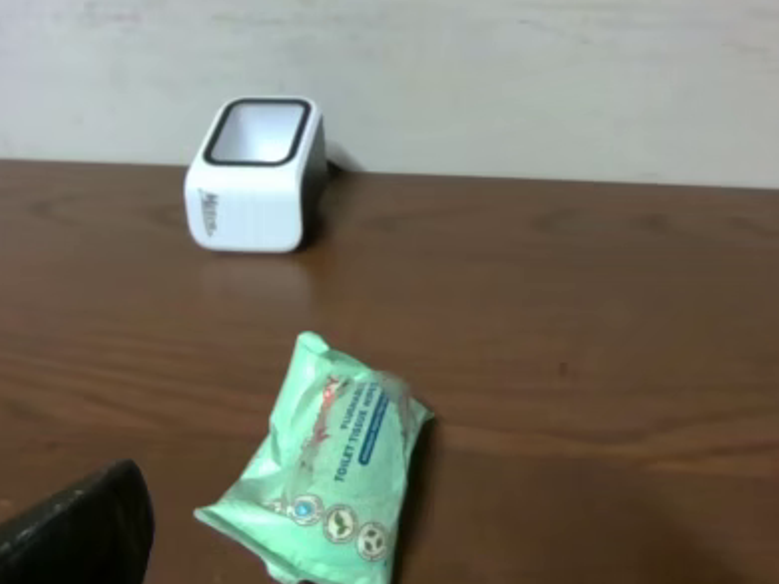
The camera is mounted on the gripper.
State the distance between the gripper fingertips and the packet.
Approx. 17.6 cm.
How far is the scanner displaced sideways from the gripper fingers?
Left 14.9 cm.
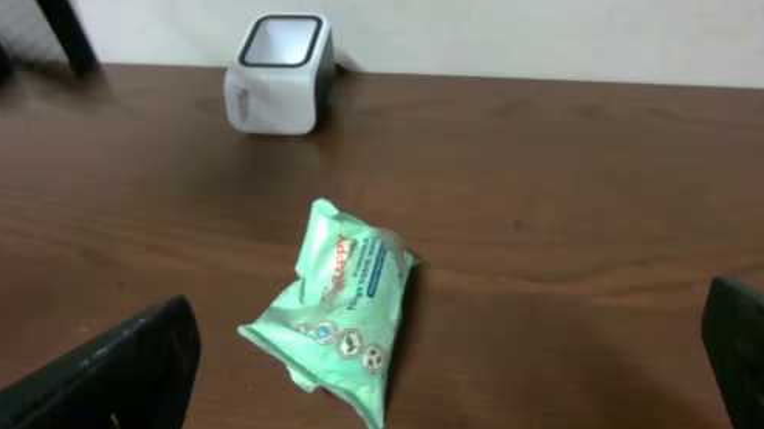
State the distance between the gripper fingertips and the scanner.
Approx. 40.6 cm.
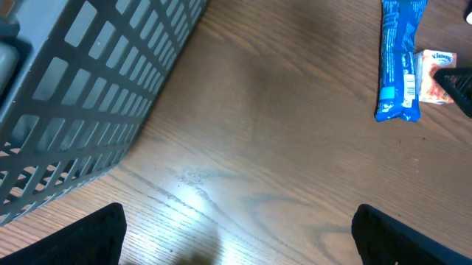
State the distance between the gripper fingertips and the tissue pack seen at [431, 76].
Approx. 40.0 cm.
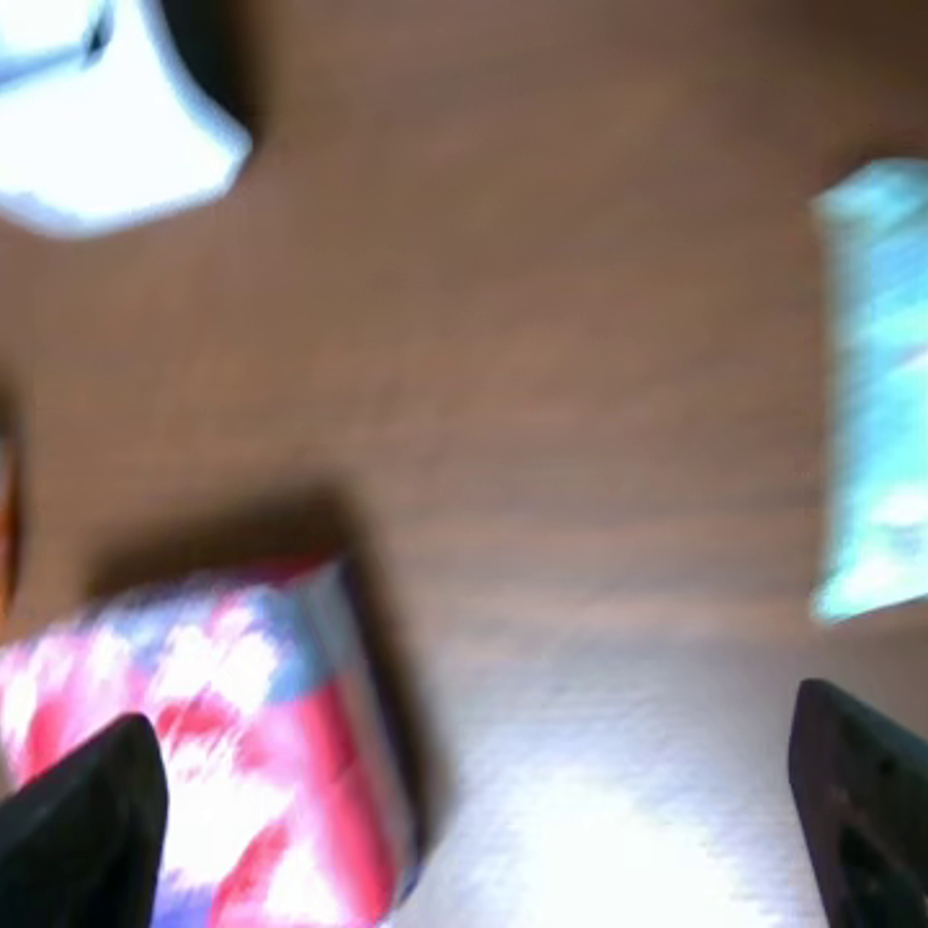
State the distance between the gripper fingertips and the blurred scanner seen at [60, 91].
Approx. 26.1 cm.
